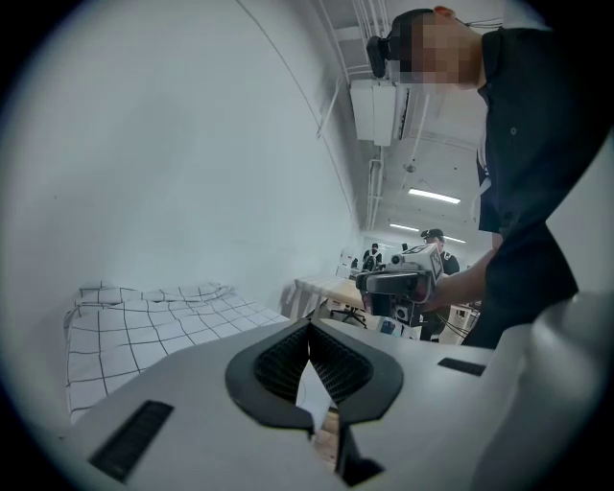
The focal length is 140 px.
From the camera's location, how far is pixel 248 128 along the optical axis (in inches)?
22.87

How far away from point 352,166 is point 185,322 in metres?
3.370

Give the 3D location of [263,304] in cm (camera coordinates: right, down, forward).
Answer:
(-35.2, 43.4, 102.1)

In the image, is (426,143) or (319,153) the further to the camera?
(426,143)

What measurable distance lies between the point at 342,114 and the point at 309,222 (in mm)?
1772

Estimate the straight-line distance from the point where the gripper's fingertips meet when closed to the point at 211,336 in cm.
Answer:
36.0

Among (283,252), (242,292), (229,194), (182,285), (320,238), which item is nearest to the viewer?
(182,285)

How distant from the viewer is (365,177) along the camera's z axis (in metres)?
3.704

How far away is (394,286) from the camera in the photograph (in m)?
0.206

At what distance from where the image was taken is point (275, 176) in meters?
0.868

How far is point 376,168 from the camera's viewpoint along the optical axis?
253.8cm

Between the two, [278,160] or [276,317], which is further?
[278,160]

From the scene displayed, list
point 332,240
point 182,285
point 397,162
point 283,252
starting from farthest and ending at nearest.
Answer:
point 397,162 > point 332,240 > point 283,252 > point 182,285

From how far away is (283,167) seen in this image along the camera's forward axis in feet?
2.975

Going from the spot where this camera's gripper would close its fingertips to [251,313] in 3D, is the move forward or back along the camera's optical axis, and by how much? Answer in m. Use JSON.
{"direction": "forward", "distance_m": 0.375}

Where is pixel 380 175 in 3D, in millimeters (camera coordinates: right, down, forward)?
(1464, -1486, 2700)

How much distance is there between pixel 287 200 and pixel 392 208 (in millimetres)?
6038

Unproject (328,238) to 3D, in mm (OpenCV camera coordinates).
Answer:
(287, -133, 2269)

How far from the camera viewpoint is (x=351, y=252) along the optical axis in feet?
11.992

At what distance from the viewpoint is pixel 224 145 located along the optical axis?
501 millimetres

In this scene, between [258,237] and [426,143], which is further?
[426,143]

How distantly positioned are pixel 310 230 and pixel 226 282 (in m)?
1.047

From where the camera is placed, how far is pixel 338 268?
364.8cm

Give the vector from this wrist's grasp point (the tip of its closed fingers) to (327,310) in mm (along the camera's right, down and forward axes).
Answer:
(327, 1180, 2568)

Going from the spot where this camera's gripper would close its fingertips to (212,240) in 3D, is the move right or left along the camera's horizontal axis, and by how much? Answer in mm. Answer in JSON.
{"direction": "left", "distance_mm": 438}

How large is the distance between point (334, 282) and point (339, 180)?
5.154ft

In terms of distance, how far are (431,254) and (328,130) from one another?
1.771 meters
